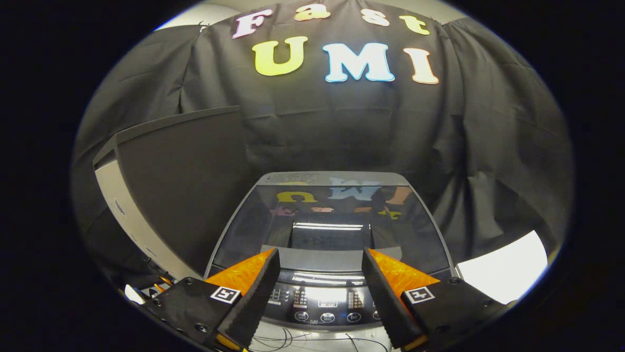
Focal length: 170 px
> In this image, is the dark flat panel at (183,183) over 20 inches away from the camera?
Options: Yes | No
No
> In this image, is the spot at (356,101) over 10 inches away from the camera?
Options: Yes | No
Yes
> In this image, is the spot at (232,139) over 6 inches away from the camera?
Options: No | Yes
Yes
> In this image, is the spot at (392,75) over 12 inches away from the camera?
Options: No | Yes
Yes
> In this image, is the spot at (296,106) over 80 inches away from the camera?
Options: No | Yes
No
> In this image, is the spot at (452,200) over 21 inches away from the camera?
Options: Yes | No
Yes
